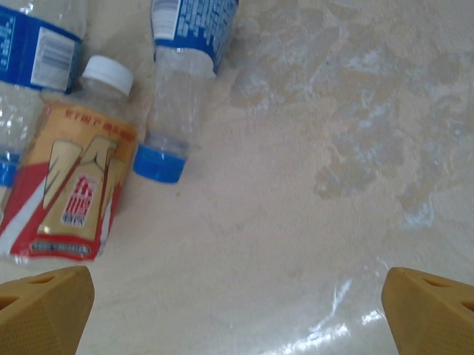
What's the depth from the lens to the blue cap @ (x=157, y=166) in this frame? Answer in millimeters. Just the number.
170
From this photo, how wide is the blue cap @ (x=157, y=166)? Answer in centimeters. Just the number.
1.8
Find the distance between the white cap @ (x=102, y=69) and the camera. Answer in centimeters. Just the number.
18.4
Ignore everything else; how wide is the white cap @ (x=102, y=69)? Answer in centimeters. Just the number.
1.5
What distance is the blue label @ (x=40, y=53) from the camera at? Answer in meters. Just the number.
0.175
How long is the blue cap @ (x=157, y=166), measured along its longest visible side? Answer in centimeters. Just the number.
2.8
